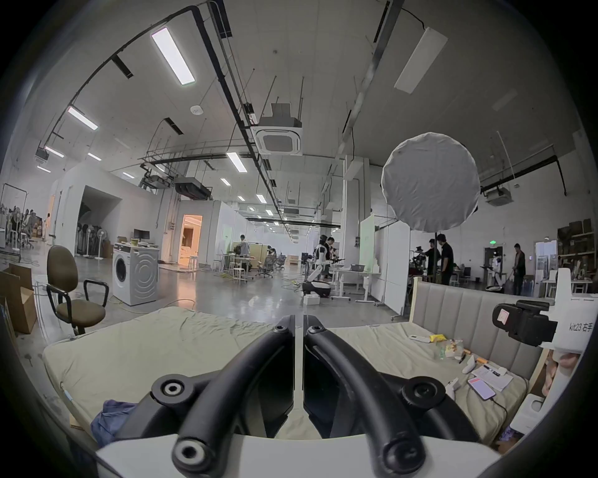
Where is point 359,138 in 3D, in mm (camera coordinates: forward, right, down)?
(5388, 2111, -3575)

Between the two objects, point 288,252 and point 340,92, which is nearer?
point 340,92

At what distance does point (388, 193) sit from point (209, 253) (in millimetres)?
7023

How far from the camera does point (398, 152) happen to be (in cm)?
109.3

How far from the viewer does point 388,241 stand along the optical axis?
139.72 inches

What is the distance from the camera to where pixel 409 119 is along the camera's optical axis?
3924mm

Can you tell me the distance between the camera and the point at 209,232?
6821mm

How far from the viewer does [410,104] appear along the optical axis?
3365 millimetres

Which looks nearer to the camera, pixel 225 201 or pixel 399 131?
pixel 399 131

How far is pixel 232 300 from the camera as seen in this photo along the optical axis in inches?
129.29

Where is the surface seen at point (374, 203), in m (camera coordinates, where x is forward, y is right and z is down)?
(6.462, 2.950, -1.403)

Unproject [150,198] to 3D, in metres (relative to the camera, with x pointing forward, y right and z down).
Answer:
(5.725, -6.358, -1.775)

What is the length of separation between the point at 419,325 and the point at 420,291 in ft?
0.89

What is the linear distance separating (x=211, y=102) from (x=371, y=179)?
253.20 inches

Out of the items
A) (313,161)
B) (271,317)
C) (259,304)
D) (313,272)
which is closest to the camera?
(271,317)

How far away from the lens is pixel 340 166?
714.7 centimetres

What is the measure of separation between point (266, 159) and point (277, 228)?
319.5 centimetres

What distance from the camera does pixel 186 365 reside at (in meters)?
0.50

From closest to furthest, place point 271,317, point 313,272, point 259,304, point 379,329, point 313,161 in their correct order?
point 379,329, point 271,317, point 259,304, point 313,272, point 313,161

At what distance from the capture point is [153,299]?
203.4cm

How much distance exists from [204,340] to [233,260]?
564.6 cm

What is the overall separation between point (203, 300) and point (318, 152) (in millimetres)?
6440
